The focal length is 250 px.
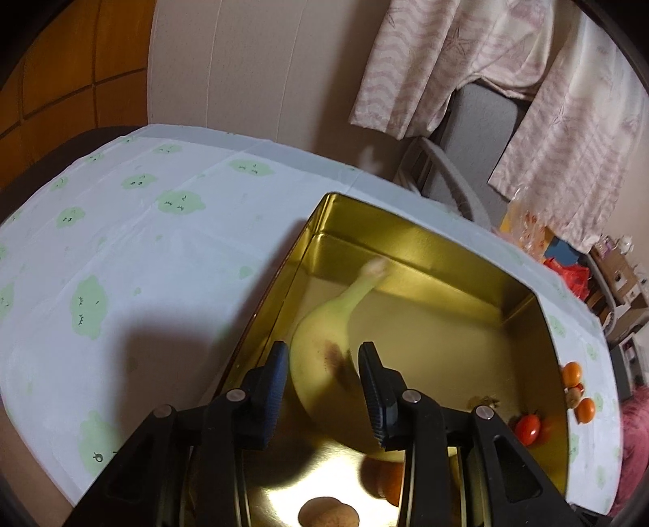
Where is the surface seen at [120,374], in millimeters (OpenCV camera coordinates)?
(-140, 63, 122)

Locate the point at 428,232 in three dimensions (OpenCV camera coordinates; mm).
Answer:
(102, -48, 220)

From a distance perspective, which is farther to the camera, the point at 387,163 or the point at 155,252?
the point at 387,163

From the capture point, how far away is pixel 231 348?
160 mm

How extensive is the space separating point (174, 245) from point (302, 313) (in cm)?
13.7

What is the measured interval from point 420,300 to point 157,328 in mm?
230

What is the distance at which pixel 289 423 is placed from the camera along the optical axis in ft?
0.44

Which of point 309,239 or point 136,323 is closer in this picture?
point 136,323

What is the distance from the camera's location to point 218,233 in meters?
0.22

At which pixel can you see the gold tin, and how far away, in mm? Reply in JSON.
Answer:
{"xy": [426, 260], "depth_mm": 240}

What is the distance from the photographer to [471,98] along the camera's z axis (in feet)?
1.93

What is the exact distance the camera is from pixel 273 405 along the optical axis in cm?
7.7

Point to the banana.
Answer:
[321,345]

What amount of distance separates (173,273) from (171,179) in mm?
174

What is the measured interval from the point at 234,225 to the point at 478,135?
0.93 metres

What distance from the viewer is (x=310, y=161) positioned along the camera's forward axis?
0.37m

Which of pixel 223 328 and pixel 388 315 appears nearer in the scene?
pixel 223 328

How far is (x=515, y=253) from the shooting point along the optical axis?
1.218 ft

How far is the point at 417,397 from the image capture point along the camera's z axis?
0.07m
